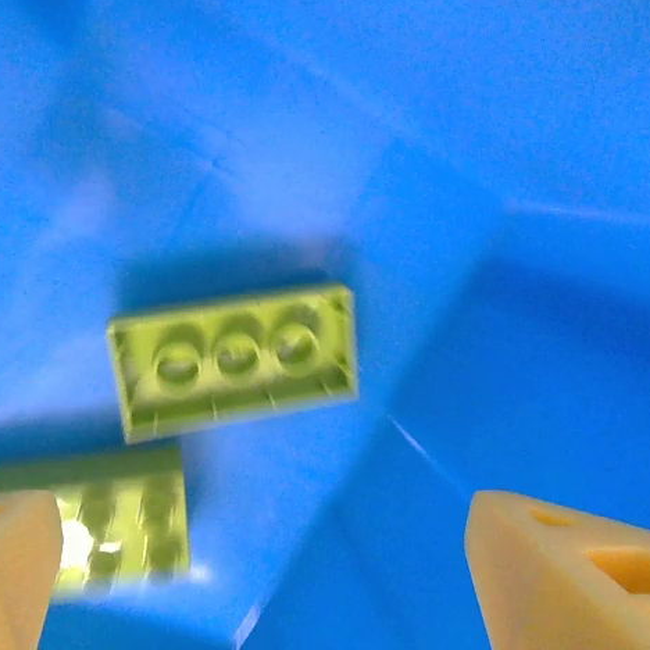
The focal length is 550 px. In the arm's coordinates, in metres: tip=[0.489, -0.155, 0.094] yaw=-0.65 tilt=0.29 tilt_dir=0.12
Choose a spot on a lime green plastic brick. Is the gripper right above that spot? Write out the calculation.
Lime green plastic brick: pixel (197, 365)
Going straight down, the gripper lands at: (217, 393)
Gap right in the picture ≈ -0.005 m
Gap up in the picture ≈ 0.009 m
Picture right, in the arm's axes = (cos(yaw), sin(yaw)) = (cos(-0.65), sin(-0.65)) = (0.796, -0.605)
Picture up, in the arm's axes = (-sin(yaw), cos(yaw)) = (0.605, 0.796)
Move = gap right · picture right + gap up · picture up = -0.005 · (0.796, -0.605) + 0.009 · (0.605, 0.796) = (0.001, 0.010) m
New position = tip + move = (0.489, -0.155) + (0.001, 0.010) = (0.490, -0.145) m
Distance to move = √(0.001² + 0.010²) = 0.010 m
Lined up (within 0.02 m)? 0.010 < 0.02, so yes
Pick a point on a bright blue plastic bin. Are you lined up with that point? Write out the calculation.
Bright blue plastic bin: pixel (40, 160)
Going straight down, the gripper lands at: (217, 393)
Gap right in the picture ≈ -0.043 m
Gap up in the picture ≈ 0.062 m
Picture right, in the arm's axes = (cos(yaw), sin(yaw)) = (cos(-0.65), sin(-0.65)) = (0.796, -0.605)
Picture up, in the arm's axes = (-sin(yaw), cos(yaw)) = (0.605, 0.796)
Move = gap right · picture right + gap up · picture up = -0.043 · (0.796, -0.605) + 0.062 · (0.605, 0.796) = (0.003, 0.075) m
New position = tip + move = (0.489, -0.155) + (0.003, 0.075) = (0.492, -0.080) m
Distance to move = √(0.003² + 0.075²) = 0.075 m
Lined up (within 0.02 m)? 0.075 ≥ 0.02, so no
